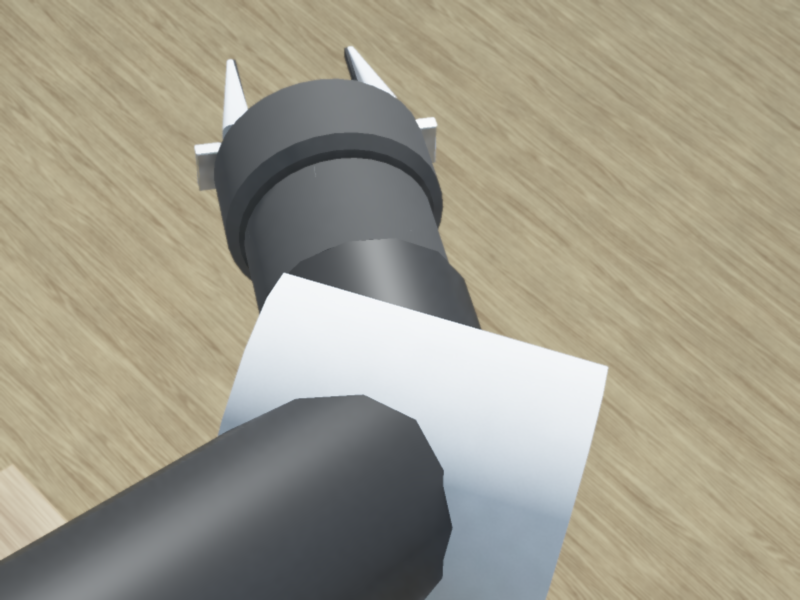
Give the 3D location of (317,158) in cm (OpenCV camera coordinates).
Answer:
(-3.0, -5.1, 66.9)

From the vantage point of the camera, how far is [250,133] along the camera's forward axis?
0.686 meters

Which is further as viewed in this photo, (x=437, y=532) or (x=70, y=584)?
(x=437, y=532)

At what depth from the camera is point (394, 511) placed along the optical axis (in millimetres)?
533

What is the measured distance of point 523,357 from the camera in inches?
23.08

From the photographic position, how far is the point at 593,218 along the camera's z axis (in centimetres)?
237.9

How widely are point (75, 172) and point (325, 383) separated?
1798 millimetres

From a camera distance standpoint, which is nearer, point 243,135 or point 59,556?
point 59,556

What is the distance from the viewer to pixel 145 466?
6.673 feet

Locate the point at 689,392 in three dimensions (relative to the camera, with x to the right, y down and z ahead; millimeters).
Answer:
(346, 110, 2208)

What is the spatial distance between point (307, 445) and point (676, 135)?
6.665 feet

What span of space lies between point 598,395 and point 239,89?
23.8cm

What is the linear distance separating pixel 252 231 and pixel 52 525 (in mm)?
391

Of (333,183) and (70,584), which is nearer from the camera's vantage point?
(70,584)

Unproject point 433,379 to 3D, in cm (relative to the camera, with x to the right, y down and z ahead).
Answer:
(1.0, 2.4, 57.0)

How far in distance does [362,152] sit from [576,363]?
0.425ft

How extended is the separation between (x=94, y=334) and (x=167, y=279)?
0.399 ft

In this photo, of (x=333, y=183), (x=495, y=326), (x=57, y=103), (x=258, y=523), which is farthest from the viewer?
(x=57, y=103)

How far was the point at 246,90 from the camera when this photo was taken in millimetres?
2451

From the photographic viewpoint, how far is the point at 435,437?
56.0cm

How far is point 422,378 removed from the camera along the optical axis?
1.868 ft

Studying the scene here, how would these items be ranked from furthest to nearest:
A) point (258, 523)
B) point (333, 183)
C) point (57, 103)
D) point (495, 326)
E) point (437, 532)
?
point (57, 103)
point (495, 326)
point (333, 183)
point (437, 532)
point (258, 523)

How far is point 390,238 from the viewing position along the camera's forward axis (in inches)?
25.15
